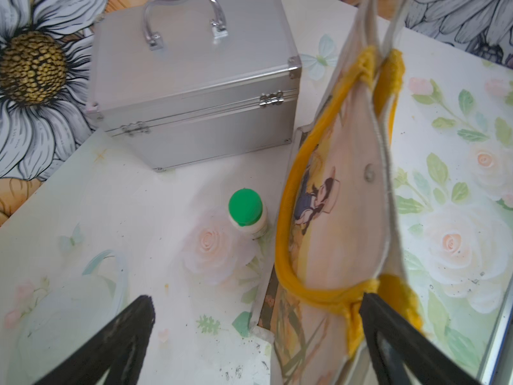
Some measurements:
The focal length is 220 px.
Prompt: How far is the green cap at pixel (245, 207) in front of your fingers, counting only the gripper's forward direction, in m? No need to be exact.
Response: Roughly 0.15 m.

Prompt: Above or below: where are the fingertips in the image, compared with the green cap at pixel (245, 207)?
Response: In the image, the fingertips are below the green cap at pixel (245, 207).

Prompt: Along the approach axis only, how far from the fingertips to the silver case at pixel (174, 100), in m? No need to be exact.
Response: Around 0.21 m forward.

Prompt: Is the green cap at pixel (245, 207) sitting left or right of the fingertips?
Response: For the green cap at pixel (245, 207), it's left.

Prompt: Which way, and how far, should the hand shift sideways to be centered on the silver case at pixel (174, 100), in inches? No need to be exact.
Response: About 4 in left, I think.

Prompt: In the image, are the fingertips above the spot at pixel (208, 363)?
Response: Yes.

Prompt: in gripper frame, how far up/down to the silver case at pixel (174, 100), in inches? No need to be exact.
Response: You'd move 2 in up.

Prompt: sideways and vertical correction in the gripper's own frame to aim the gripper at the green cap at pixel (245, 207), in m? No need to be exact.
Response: Shift 0.02 m left and 0.05 m down.

